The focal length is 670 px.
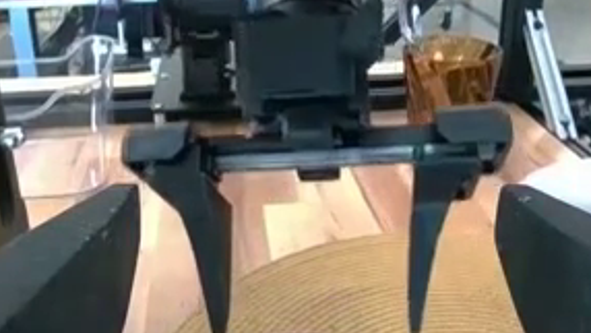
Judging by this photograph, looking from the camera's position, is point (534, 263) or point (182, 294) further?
point (182, 294)

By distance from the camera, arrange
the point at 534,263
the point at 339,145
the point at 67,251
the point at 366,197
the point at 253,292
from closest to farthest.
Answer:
the point at 67,251
the point at 534,263
the point at 339,145
the point at 253,292
the point at 366,197

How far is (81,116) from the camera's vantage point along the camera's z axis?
0.764 metres

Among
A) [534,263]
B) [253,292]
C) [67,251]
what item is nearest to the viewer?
[67,251]

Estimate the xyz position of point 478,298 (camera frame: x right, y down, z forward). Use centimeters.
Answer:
(12.2, 8.8, 46.6)

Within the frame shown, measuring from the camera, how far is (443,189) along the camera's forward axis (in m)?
0.305

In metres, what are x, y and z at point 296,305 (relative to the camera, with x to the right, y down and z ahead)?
(0.000, 0.092, 0.461)

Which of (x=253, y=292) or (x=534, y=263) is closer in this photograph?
(x=534, y=263)

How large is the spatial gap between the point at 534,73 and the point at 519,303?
707 mm

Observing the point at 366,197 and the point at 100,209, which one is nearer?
the point at 100,209

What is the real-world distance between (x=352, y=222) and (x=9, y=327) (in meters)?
0.506

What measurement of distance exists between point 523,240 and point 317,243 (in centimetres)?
44.0

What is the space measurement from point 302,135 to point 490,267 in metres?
0.242

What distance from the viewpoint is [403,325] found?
44.1cm

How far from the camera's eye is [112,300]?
0.092 metres

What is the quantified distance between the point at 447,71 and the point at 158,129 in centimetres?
35.7

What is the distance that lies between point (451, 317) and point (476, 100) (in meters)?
0.240

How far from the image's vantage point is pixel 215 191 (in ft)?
1.071

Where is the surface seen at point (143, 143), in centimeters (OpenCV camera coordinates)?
(-7.3, -1.1, 32.0)

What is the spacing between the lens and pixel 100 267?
0.086m

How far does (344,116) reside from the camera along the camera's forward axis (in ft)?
1.035

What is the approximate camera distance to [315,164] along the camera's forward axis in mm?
328

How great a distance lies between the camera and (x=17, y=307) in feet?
0.215
